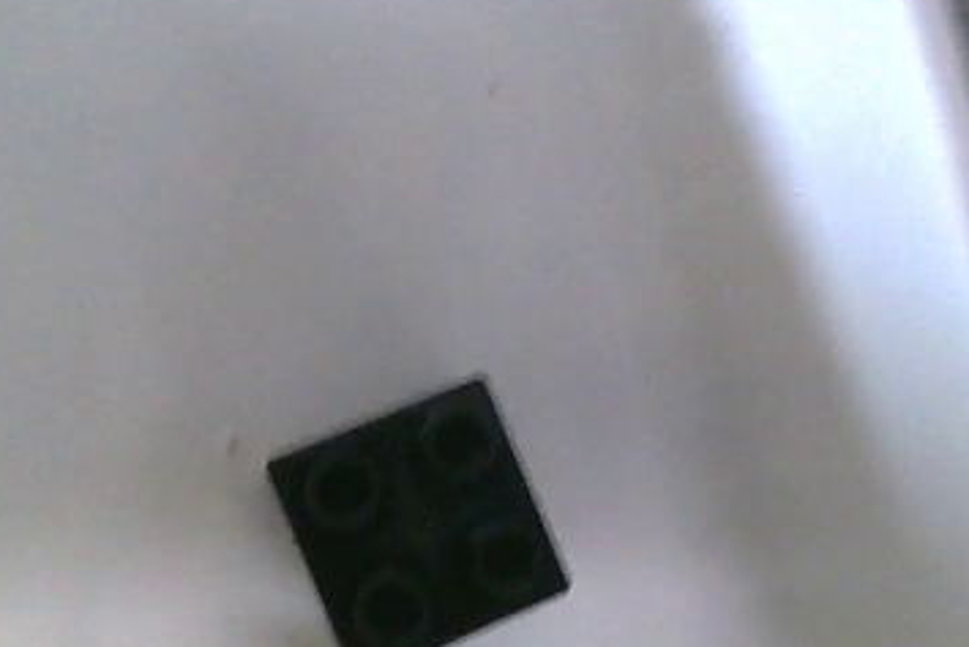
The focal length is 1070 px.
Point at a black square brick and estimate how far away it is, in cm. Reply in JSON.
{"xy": [410, 511], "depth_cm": 14.0}
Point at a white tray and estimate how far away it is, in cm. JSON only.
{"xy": [66, 137], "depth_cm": 15.6}
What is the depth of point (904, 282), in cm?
11.6
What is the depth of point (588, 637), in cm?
16.0
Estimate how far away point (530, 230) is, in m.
0.165
